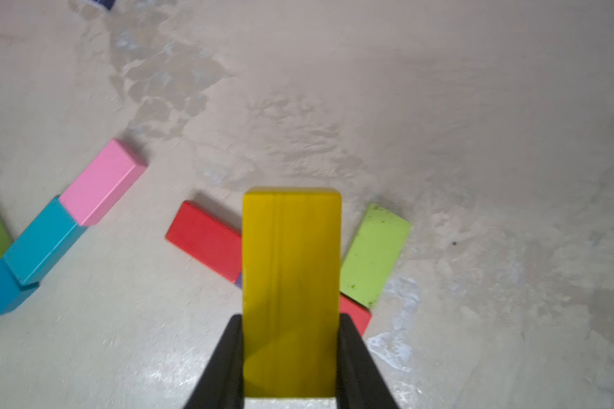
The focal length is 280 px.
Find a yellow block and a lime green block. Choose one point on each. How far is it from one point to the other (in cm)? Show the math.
Yellow block: pixel (290, 219), depth ≈ 8.8 cm
Lime green block: pixel (380, 238), depth ≈ 20.0 cm
Gap in the image plane ≈ 6.8 cm
Depth gap = 20.0 - 8.8 = 11.2 cm
Straight-line distance = √(gap in the image plane² + depth gap²) = √(6.8² + 11.2²) = 13.1 cm
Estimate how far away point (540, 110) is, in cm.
21.1
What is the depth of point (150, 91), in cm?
23.8
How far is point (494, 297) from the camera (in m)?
0.200
